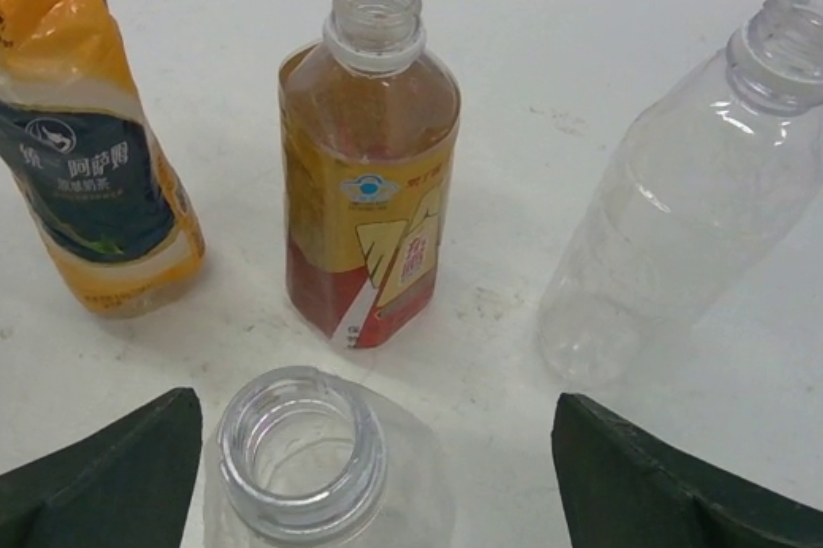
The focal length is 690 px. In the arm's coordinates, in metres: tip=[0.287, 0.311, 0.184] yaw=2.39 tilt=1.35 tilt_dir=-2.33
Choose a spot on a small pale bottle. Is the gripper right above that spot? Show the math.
Small pale bottle: at (719, 163)
Spot straight below the gripper: (362, 542)
Gap right in the picture ≈ 0.103 m
Gap up in the picture ≈ 0.084 m
Picture right, in the arm's axes = (cos(yaw), sin(yaw)) = (cos(2.39), sin(2.39)) = (-0.731, 0.683)
Picture up, in the arm's axes = (-sin(yaw), cos(yaw)) = (-0.683, -0.731)
Move = gap right × picture right + gap up × picture up = 0.103 × (-0.731, 0.683) + 0.084 × (-0.683, -0.731) = (-0.133, 0.009) m
Target = tip + move = (0.287, 0.311) + (-0.133, 0.009) = (0.154, 0.320) m
Distance to move = √((-0.133)² + 0.009²) = 0.133 m
Lined up (within 0.02 m)? 0.133 ≥ 0.02, so no
